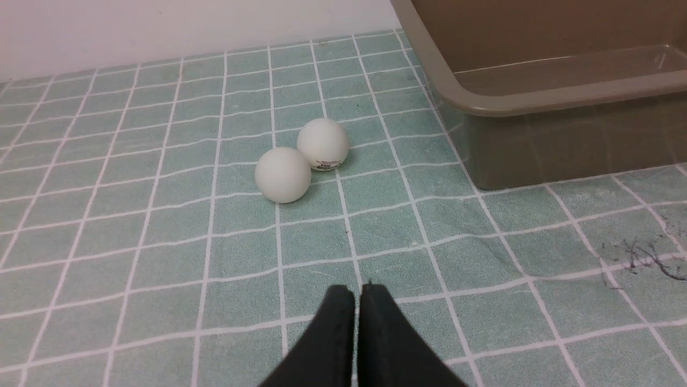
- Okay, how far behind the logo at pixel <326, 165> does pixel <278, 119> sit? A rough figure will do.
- ~3 inches
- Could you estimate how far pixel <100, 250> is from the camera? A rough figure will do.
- ~13 inches
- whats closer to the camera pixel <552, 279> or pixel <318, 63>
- pixel <552, 279>
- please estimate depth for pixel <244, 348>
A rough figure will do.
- ~10 inches
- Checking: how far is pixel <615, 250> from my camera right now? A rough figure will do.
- ~11 inches
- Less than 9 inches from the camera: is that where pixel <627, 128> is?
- nope
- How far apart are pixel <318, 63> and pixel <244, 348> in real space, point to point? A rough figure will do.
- ~13 inches
